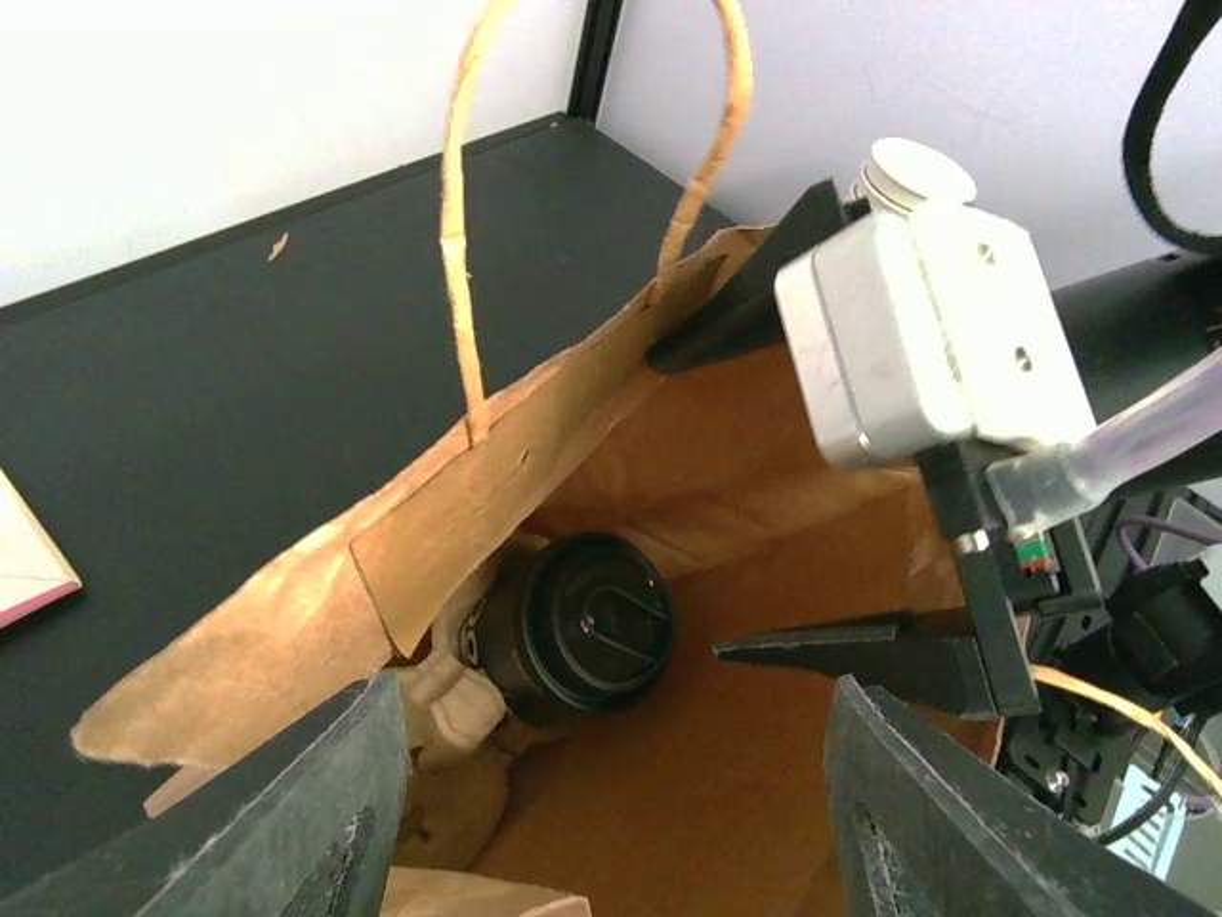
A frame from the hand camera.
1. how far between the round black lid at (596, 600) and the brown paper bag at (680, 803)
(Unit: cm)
Roughly 10.7 cm.
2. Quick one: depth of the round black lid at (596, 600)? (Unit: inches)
14.5 in from the camera.
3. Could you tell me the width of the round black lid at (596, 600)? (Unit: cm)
Around 7.7 cm across.
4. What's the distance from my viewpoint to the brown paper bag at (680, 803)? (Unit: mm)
Depth: 291 mm.
